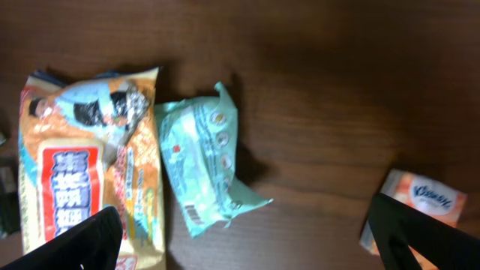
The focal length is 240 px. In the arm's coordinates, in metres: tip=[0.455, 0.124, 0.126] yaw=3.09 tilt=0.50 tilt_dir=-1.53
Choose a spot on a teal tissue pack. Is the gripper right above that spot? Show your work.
Teal tissue pack: pixel (197, 121)
Spot straight below the gripper: (243, 187)
Error right in the picture ≈ -0.037 m
Error up in the picture ≈ 0.051 m
Picture right, in the arm's axes = (cos(yaw), sin(yaw)) = (cos(3.09), sin(3.09)) = (-0.999, 0.052)
Picture up, in the arm's axes = (-sin(yaw), cos(yaw)) = (-0.052, -0.999)
Move = error right × picture right + error up × picture up = -0.037 × (-0.999, 0.052) + 0.051 × (-0.052, -0.999) = (0.034, -0.053) m
Target = tip + move = (0.455, 0.124) + (0.034, -0.053) = (0.489, 0.071) m
Length of the move = √(0.034² + (-0.053)²) = 0.063 m
Lined up (within 0.02 m)? 0.063 ≥ 0.02, so no
